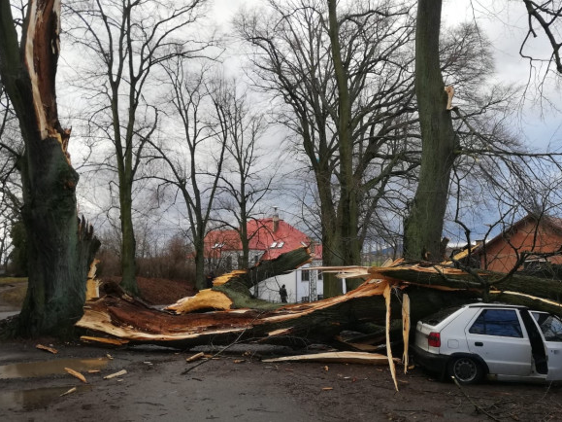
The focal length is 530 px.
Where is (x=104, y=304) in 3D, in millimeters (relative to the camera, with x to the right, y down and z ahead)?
(-3559, 1892, 10860)

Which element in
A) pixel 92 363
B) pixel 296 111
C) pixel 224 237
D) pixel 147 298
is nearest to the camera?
pixel 92 363

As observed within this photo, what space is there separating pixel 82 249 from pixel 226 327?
3.78 m

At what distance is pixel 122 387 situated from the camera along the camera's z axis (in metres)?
7.10

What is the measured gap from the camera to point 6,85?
35.3 feet

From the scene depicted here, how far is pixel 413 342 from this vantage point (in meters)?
8.87

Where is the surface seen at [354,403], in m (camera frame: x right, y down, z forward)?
(0.90, 2.34, 6.42)

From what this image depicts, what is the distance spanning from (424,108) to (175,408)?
8326 millimetres

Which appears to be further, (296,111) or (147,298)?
(147,298)

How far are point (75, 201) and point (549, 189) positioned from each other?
9.21 m

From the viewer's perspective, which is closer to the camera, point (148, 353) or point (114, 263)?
point (148, 353)

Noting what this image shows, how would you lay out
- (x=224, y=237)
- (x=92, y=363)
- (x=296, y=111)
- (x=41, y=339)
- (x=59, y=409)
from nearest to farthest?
1. (x=59, y=409)
2. (x=92, y=363)
3. (x=41, y=339)
4. (x=296, y=111)
5. (x=224, y=237)

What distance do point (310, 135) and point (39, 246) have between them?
15.3 m

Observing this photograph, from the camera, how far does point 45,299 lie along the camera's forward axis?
1055 cm

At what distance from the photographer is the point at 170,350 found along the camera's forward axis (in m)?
10.4

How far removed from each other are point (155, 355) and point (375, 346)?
407 cm

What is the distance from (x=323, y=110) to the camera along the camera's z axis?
23293 mm

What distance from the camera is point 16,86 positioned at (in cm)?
1070

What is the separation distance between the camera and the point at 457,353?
299 inches

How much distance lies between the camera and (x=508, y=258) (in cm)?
969

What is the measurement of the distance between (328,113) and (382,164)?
3272 millimetres

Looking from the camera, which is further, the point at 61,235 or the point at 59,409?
the point at 61,235

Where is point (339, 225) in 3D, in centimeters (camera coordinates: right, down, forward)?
(213, 51, 1918)
